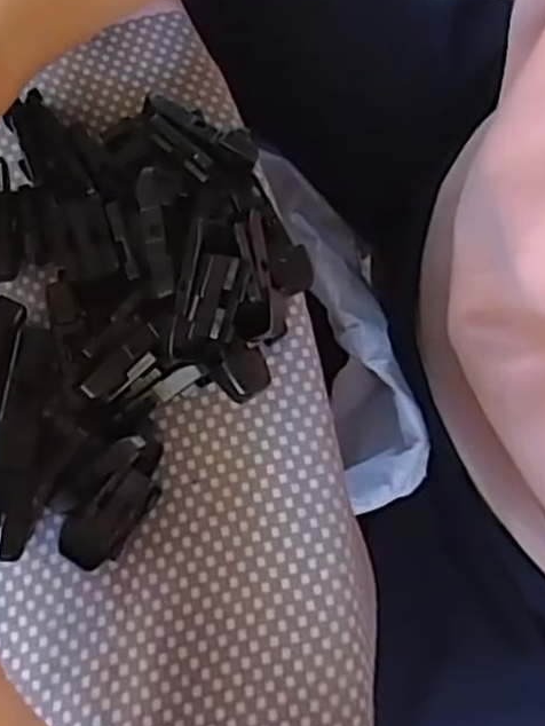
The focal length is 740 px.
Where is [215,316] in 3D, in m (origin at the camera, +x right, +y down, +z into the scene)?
(-0.019, -0.016, 0.247)

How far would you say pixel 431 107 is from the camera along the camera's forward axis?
580 millimetres

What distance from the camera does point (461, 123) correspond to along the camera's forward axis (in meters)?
0.58

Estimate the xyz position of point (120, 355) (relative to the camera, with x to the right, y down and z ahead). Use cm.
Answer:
(-5.1, -0.3, 24.5)

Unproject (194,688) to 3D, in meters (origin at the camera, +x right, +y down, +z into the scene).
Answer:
(-0.028, 0.101, 0.266)

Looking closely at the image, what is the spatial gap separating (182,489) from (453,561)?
28.7cm

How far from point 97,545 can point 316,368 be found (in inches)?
3.88

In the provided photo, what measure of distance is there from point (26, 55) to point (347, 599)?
210mm

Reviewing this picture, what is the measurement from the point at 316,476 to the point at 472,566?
264 mm

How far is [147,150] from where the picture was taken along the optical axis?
267mm

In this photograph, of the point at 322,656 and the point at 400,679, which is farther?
the point at 400,679

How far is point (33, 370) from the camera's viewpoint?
0.25 meters

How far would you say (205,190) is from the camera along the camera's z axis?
266 millimetres

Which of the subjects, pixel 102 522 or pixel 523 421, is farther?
pixel 523 421

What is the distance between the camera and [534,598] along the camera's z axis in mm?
498

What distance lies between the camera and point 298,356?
11.15 inches

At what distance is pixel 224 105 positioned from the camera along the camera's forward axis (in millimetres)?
289

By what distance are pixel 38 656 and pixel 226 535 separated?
0.07 metres

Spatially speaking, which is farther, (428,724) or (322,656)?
(428,724)

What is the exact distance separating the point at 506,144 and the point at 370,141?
1.056 ft

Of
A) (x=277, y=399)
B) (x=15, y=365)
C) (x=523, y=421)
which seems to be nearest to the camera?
(x=15, y=365)

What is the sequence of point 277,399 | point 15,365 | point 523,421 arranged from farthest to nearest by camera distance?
point 523,421
point 277,399
point 15,365

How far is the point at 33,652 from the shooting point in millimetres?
264
